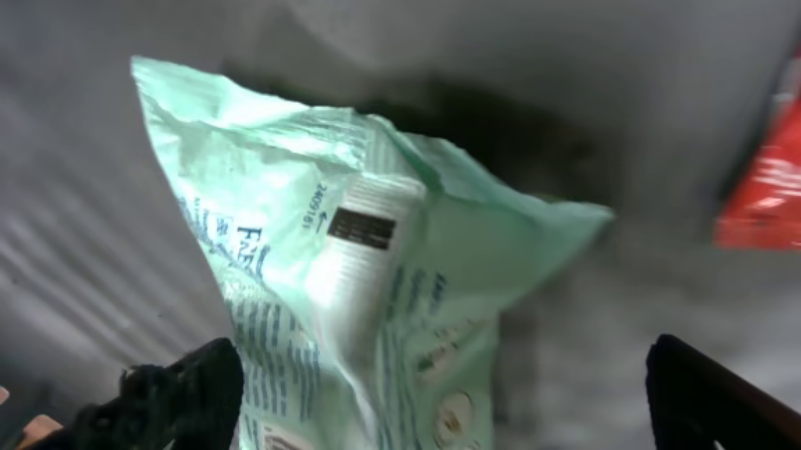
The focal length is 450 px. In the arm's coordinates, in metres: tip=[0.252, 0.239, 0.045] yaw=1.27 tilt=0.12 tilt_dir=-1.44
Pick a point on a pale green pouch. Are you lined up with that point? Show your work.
Pale green pouch: at (376, 247)
Going straight down, the gripper lands at: (455, 282)
Offset right in the picture ≈ -0.011 m
Offset up in the picture ≈ 0.030 m
Picture right, in the arm's axes = (cos(yaw), sin(yaw)) = (cos(1.27), sin(1.27)) = (0.296, 0.955)
Picture up, in the arm's axes = (-sin(yaw), cos(yaw)) = (-0.955, 0.296)
Move = offset right × picture right + offset up × picture up = -0.011 × (0.296, 0.955) + 0.030 × (-0.955, 0.296) = (-0.032, -0.002) m
Goal = tip + move = (0.252, 0.239) + (-0.032, -0.002) = (0.220, 0.237) m
Length of the move = √((-0.032)² + (-0.002)²) = 0.032 m
Lined up (within 0.02 m)? 0.032 ≥ 0.02, so no
